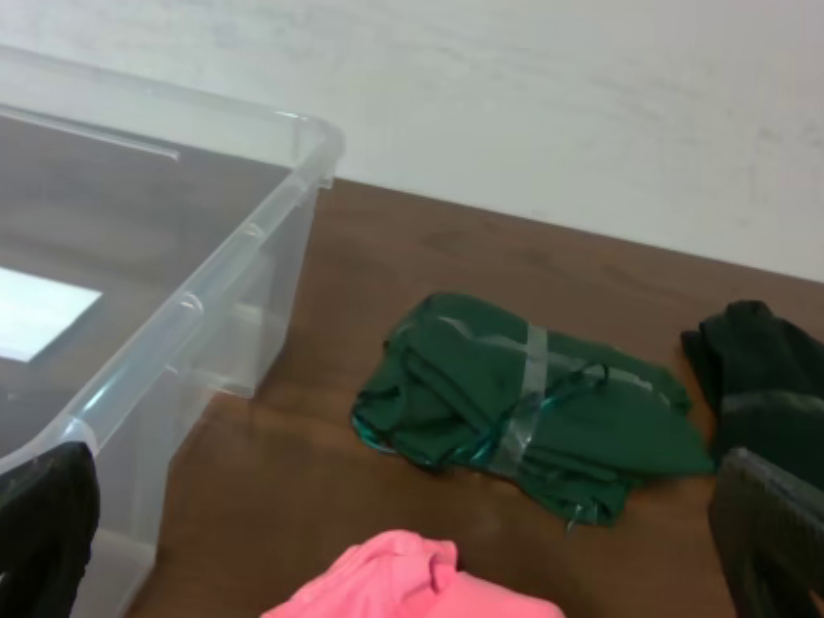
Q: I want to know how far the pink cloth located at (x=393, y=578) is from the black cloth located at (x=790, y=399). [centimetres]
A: 27.8
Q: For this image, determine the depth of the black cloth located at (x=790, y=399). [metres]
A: 0.373
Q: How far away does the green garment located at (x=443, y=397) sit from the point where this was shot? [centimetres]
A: 31.5
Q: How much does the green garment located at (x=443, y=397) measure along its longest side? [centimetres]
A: 16.6
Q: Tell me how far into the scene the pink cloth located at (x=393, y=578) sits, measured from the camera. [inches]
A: 9.1
